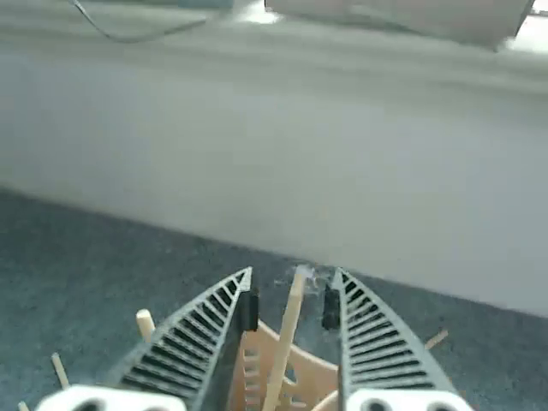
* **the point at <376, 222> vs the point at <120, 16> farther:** the point at <376, 222>
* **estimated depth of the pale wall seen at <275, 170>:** 40.4 cm
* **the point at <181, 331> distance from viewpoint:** 9.7 cm
